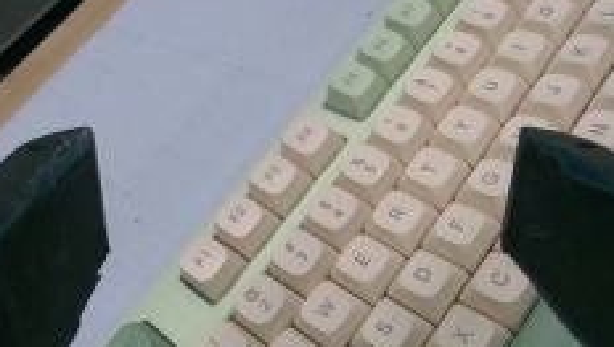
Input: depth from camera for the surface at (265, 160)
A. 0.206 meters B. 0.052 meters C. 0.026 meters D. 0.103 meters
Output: A.
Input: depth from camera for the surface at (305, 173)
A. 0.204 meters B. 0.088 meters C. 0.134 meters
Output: A.
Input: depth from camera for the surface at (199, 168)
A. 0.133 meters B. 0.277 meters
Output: B.
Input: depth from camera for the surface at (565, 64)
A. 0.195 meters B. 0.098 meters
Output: A.
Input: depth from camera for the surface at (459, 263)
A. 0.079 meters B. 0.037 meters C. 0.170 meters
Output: C.
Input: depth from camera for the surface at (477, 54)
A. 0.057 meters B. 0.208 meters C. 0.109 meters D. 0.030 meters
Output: B.
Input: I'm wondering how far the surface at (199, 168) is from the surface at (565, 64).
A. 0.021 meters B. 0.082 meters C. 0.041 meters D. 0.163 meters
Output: D.
